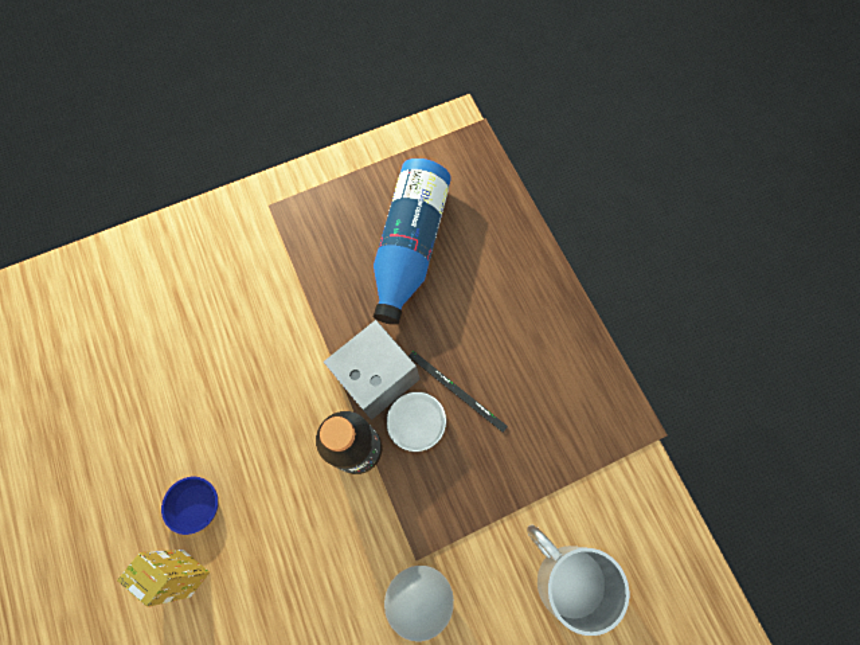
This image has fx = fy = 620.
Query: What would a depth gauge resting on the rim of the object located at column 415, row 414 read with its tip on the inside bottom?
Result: approx. 1.2cm
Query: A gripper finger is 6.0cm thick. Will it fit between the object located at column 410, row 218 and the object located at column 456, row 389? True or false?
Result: false
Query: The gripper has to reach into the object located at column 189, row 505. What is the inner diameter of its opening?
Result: approx. 5.3cm
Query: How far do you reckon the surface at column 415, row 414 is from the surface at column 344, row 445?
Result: approx. 13.4cm
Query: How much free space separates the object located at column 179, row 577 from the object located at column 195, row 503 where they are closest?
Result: approx. 1.5cm
